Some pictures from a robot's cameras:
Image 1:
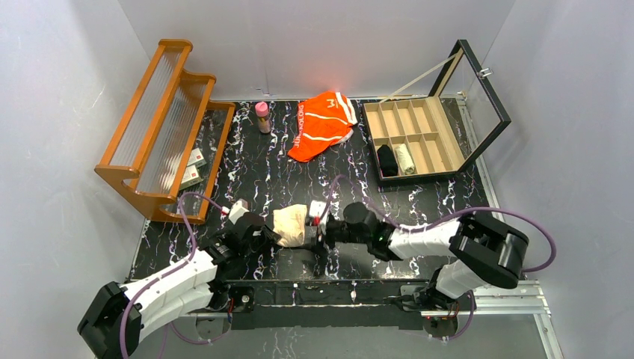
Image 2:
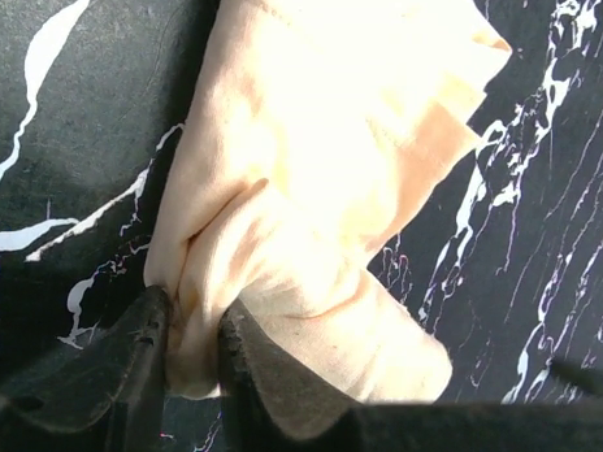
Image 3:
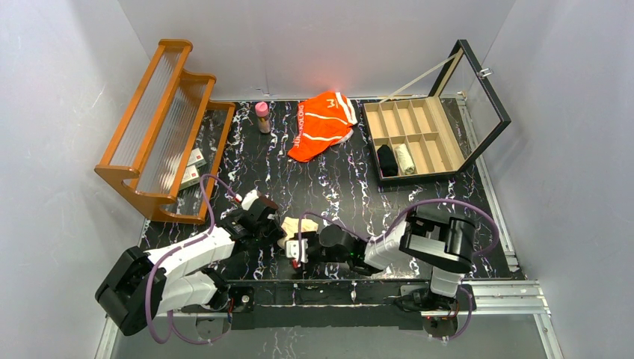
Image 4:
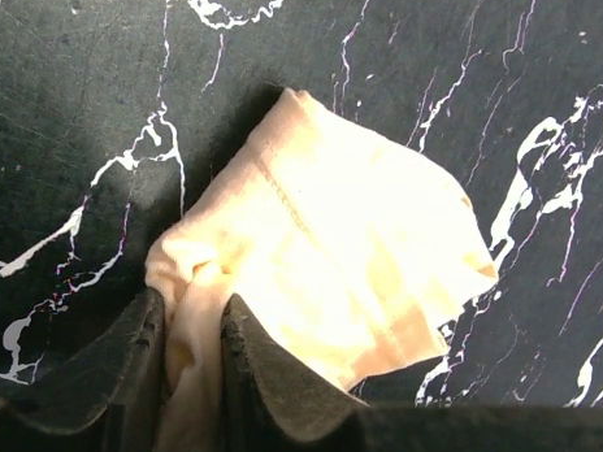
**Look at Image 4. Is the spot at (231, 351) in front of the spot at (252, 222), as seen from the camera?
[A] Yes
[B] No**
A

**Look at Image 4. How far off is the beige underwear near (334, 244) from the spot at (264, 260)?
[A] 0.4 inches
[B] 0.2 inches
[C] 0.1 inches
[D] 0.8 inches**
D

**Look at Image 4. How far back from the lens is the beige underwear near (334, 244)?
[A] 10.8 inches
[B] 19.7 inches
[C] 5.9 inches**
C

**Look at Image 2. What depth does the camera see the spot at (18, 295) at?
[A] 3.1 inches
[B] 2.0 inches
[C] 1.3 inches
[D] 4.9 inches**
D

